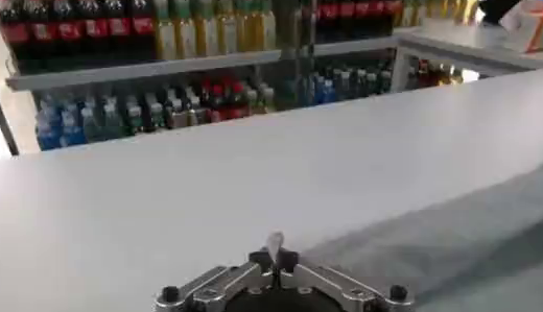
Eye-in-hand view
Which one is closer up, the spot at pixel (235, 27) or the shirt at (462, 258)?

The shirt at (462, 258)

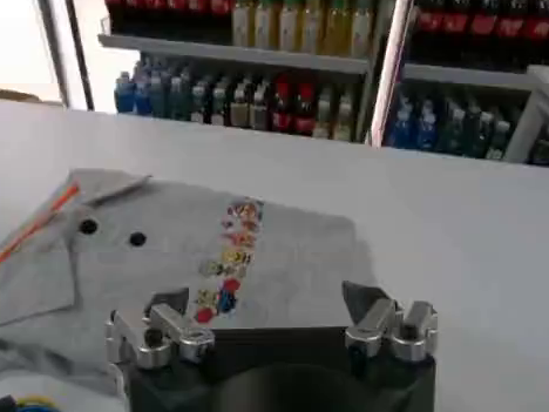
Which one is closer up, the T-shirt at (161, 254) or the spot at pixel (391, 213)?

The T-shirt at (161, 254)

